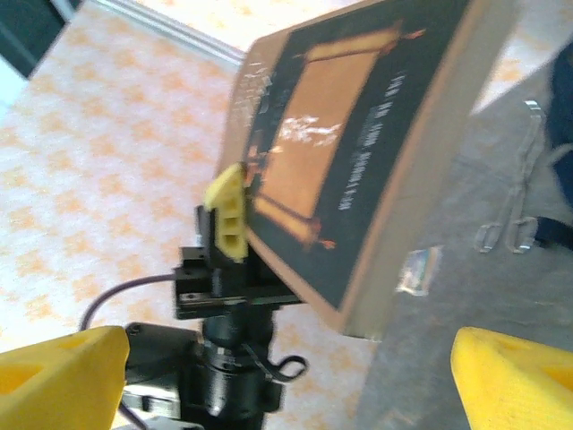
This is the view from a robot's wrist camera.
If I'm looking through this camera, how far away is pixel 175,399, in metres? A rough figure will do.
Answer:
0.28 m
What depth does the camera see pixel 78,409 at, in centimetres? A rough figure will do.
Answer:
7 cm
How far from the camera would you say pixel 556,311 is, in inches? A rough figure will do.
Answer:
14 in
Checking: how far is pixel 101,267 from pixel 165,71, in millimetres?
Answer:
478 mm
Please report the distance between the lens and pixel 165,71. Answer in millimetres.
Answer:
838 mm
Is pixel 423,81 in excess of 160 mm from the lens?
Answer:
Nope
